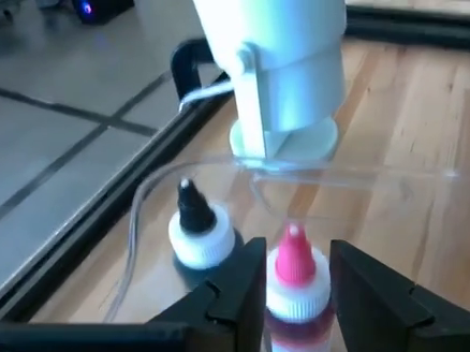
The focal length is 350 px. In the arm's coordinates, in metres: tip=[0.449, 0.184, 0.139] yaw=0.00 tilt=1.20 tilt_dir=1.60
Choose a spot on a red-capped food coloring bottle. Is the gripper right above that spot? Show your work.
Red-capped food coloring bottle: at (293, 290)
Where the gripper would land: (305, 256)
Error right in the image ~ -0.005 m
Error up in the image ~ -0.007 m
Image right, in the arm's axes = (cos(yaw), sin(yaw)) = (cos(0.00), sin(0.00)) = (1.000, 0.000)
Image up, in the arm's axes = (-sin(yaw), cos(yaw)) = (0.000, 1.000)
Move = error right * image right + error up * image up = -0.005 * (1.000, 0.000) + (-0.007) * (0.000, 1.000) = (-0.005, -0.007) m
New position = tip + move = (0.449, 0.184) + (-0.005, -0.007) = (0.444, 0.177) m
Distance to move = sqrt((-0.005)**2 + (-0.007)**2) = 0.009 m
Lined up (within 0.02 m)? 0.009 < 0.02, so yes
